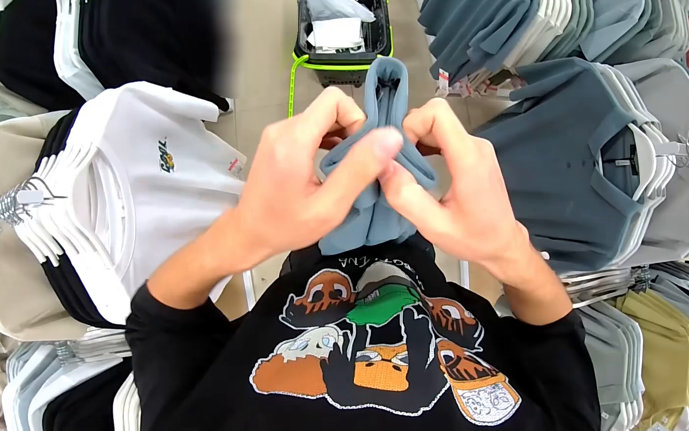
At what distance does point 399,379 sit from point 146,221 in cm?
48.4

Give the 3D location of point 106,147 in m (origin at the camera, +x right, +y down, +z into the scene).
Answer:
(-0.380, -0.118, 0.370)

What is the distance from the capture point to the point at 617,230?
1.354ft

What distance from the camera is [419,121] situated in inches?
7.09

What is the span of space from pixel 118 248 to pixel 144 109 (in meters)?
0.262

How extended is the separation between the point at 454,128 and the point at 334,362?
21.9 centimetres

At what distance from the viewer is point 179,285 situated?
10.07 inches

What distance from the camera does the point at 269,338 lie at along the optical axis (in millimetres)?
313

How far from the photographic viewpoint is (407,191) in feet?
0.587

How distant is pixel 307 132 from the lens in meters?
0.170

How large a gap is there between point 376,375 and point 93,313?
20.34 inches

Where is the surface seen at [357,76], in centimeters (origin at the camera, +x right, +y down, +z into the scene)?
(5.8, -60.2, 122.0)

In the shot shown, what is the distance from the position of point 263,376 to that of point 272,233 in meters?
0.157

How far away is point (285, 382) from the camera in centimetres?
24.1

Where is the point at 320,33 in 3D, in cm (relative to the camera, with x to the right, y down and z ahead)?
(-9.7, -78.9, 114.7)

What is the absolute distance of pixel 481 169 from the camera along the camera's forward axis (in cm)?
16.8

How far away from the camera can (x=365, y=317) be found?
12.74 inches
